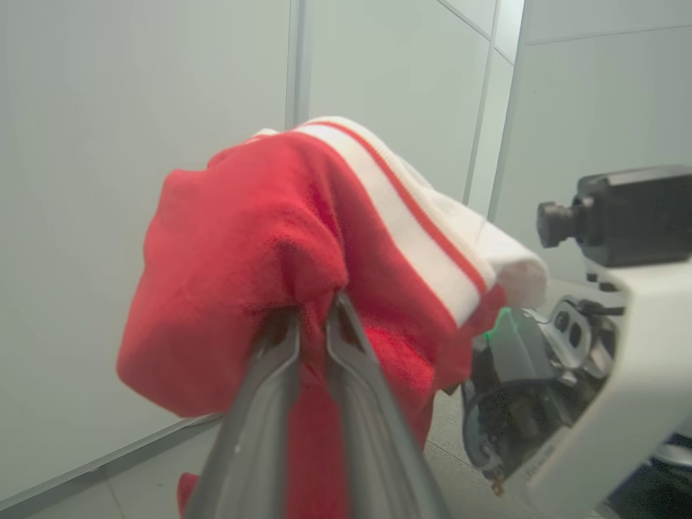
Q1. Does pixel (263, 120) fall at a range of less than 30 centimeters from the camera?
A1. No.

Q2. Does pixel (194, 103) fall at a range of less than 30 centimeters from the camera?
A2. No.

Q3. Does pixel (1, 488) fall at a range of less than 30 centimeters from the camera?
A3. No.

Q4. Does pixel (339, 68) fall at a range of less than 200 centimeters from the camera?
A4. Yes.

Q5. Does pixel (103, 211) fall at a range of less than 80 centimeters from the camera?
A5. Yes.

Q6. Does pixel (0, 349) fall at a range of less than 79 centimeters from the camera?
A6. Yes.

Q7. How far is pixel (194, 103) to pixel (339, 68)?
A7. 41.2 centimeters.

